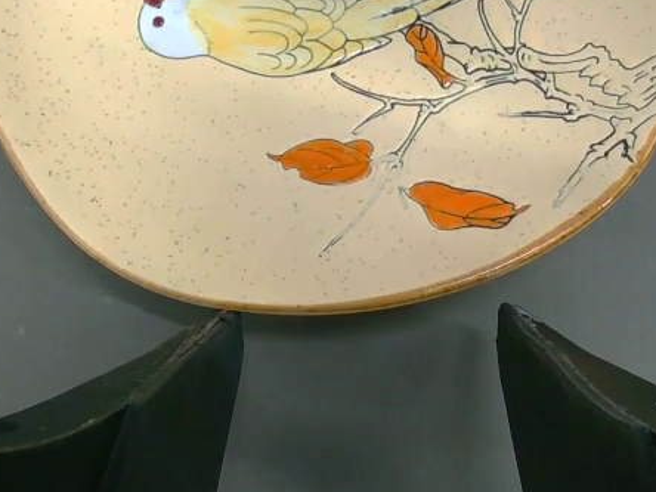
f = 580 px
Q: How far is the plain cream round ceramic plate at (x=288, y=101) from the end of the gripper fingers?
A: 67 millimeters.
